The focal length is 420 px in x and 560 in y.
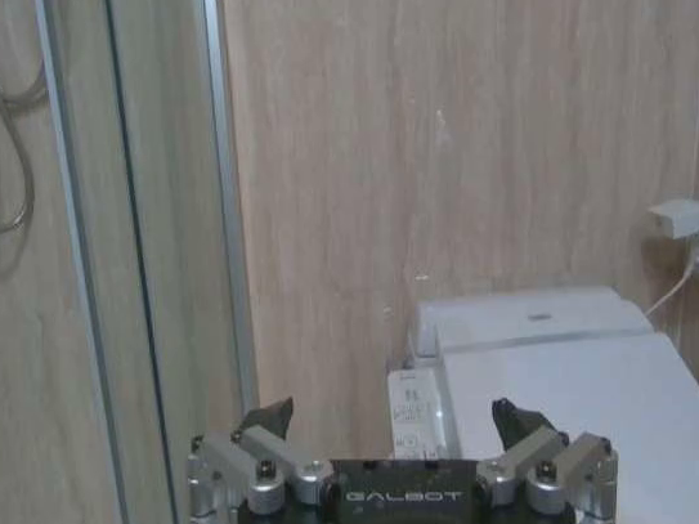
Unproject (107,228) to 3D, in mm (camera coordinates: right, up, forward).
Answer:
(-275, 28, 490)

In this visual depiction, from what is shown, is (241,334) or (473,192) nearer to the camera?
(241,334)

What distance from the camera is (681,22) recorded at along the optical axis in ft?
3.003

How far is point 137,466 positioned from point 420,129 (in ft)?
2.364

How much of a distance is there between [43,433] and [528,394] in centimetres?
107.9

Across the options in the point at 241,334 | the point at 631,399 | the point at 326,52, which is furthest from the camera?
the point at 326,52

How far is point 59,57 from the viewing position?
0.456 metres

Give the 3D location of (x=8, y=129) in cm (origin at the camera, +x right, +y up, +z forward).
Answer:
(-71.9, 20.9, 92.8)

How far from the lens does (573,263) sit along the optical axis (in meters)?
0.985

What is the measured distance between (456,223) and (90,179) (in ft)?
2.384

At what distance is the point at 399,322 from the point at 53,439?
2.762 feet

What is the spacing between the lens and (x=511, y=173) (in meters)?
0.958

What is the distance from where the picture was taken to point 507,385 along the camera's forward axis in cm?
62.0

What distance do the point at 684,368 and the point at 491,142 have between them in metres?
0.515

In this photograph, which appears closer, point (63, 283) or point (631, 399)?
point (631, 399)

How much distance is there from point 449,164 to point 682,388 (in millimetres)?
551

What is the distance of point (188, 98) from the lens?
81.9cm

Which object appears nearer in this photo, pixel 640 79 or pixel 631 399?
pixel 631 399

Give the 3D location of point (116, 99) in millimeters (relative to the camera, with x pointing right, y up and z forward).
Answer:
(-271, 141, 504)

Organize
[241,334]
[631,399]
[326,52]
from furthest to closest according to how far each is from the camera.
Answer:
[326,52], [241,334], [631,399]

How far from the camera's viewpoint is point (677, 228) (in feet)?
2.731

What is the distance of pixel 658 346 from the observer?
0.637 meters

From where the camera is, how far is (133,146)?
50.4 cm
